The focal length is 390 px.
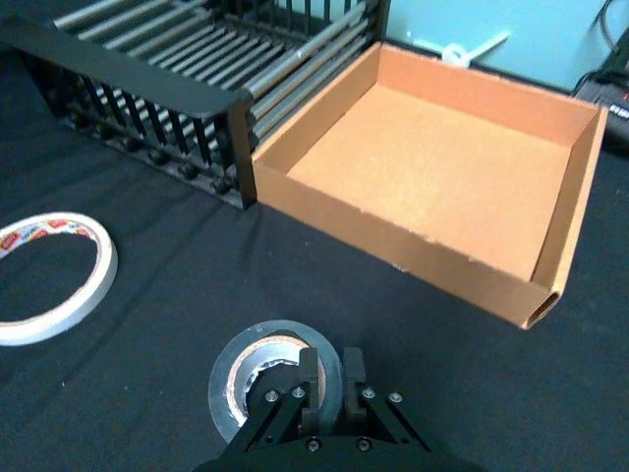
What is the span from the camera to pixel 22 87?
15.24 inches

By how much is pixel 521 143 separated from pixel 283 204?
0.719 feet

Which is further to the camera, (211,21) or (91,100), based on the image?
(211,21)

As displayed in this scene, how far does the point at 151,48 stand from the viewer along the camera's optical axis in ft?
1.275

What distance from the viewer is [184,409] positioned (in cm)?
19.4

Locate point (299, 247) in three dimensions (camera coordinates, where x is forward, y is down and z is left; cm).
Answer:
(26.0, 0.4, 1.2)

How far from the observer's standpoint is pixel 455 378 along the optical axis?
20.6cm

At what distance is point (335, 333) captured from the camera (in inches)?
8.71

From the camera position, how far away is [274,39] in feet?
1.405

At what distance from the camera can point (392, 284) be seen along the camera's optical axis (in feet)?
0.794

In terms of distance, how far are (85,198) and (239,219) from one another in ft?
0.392

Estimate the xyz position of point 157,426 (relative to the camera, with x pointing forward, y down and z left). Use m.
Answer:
(0.189, 0.091, 0.079)

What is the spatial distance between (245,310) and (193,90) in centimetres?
13.0

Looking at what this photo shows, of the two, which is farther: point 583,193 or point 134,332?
point 583,193

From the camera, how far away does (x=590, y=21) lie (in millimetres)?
345

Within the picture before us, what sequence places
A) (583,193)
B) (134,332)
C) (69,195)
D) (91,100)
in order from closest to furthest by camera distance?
(134,332) < (583,193) < (69,195) < (91,100)

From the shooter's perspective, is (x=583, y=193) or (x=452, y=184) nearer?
(x=583, y=193)

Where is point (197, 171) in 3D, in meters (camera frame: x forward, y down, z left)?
(0.293, -0.053, 0.091)

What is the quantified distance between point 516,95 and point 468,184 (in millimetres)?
100

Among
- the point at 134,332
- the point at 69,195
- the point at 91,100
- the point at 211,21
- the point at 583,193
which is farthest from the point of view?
the point at 211,21

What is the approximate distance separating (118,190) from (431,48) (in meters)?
0.367

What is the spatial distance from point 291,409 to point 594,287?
211 millimetres

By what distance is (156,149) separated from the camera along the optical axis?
0.295m
